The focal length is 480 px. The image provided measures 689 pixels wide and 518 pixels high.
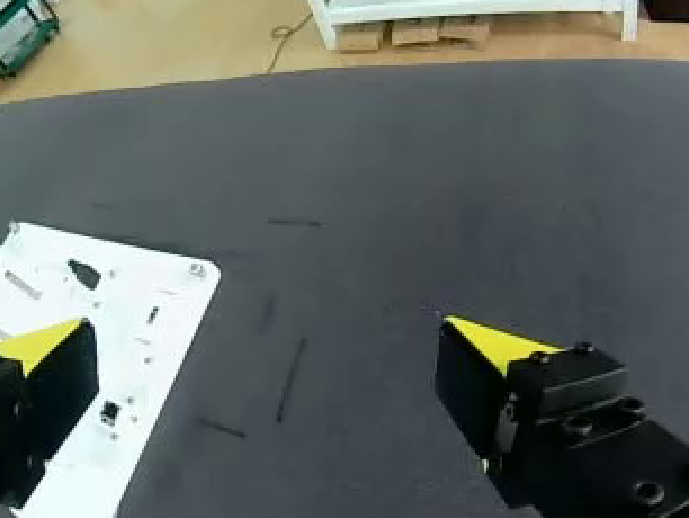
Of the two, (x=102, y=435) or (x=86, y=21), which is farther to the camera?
(x=86, y=21)

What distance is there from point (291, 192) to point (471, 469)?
0.252 m

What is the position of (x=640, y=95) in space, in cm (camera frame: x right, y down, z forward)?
(25.3, -12.0, 32.7)

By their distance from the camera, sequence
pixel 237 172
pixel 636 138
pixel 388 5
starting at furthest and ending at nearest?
pixel 388 5
pixel 237 172
pixel 636 138

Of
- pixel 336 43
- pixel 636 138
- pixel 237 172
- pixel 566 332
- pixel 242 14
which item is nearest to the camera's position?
pixel 566 332

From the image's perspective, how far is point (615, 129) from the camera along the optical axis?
321 millimetres

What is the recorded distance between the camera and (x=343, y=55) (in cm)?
153.2

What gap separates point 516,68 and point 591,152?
4.48 inches

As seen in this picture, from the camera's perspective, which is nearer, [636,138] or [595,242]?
[595,242]

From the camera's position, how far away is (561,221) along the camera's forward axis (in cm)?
30.3

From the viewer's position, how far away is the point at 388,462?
0.261 meters

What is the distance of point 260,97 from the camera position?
46.1 centimetres

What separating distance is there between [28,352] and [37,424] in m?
0.016

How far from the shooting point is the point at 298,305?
331 mm

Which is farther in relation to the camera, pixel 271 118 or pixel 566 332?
pixel 271 118

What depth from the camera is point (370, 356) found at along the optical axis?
298 mm

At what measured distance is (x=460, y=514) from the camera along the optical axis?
23.4 centimetres

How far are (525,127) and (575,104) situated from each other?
51 mm

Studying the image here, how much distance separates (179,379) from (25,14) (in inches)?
134.05

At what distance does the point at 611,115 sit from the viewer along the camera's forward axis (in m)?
0.328

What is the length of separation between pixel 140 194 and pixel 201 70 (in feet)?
4.899

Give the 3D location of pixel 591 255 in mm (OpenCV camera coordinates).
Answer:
(162, 5, 284)

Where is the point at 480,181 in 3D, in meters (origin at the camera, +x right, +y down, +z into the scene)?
(0.101, -0.054, 0.338)
